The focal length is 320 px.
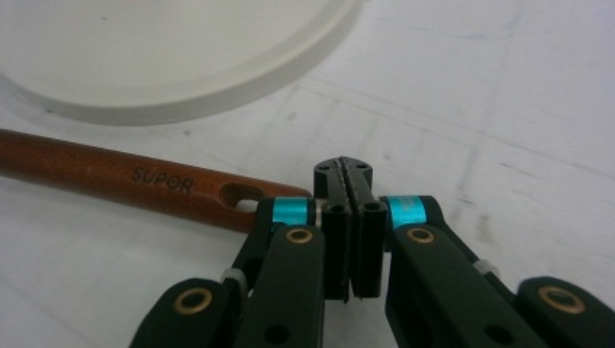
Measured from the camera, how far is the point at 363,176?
8.6 cm

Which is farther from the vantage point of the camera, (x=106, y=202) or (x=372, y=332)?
(x=106, y=202)

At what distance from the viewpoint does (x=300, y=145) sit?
12.7 cm

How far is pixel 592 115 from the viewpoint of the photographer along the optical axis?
0.13 metres

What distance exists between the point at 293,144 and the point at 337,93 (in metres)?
0.03

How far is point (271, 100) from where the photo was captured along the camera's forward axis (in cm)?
13.9

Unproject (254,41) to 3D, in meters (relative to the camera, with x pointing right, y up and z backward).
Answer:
(-0.024, 0.059, -0.141)

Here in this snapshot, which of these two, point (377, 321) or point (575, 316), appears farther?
point (377, 321)

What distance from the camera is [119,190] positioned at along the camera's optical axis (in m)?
0.11

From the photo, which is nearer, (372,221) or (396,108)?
(372,221)

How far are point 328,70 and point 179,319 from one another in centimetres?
12.3

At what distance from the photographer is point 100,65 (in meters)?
0.14

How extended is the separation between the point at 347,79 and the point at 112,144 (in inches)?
4.15

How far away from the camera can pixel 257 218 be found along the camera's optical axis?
0.08 m

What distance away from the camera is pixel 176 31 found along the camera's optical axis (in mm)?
148

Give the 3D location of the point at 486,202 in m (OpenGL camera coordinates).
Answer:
(0.063, -0.010, -0.111)

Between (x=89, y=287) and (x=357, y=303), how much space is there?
88 mm
